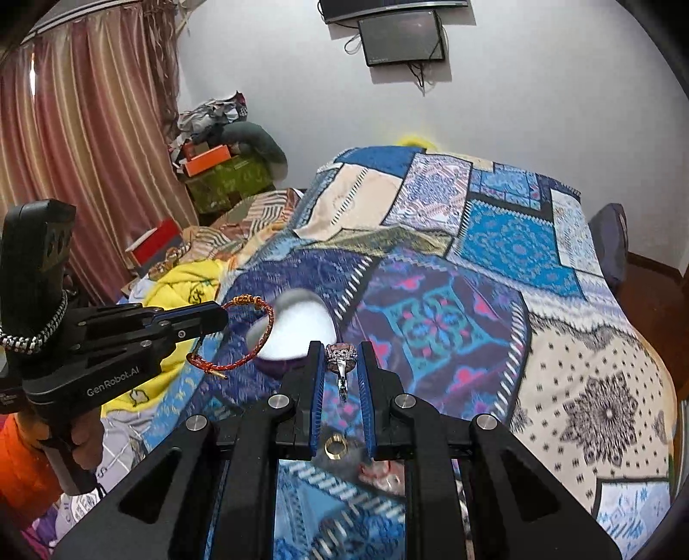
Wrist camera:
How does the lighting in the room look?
Fairly bright and even indoors
What is the true 3D distance from the spot at [297, 331] to the patchwork bedspread at [508, 241]? In centimetres, please.
45.8 centimetres.
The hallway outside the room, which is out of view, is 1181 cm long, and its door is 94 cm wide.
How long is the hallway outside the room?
The hallway is 1181 cm long.
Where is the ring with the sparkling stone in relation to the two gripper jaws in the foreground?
The ring is between the tips of the two gripper jaws.
Estimate the distance that separates the spot at pixel [243, 82] and the spot at pixel [219, 159]. In centimetres, please.
63.4 centimetres.
Please identify which of the spot at [297, 331] and the patchwork bedspread at [508, 241] is nearest the camera.
The spot at [297, 331].
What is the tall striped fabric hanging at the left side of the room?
It is a curtain.
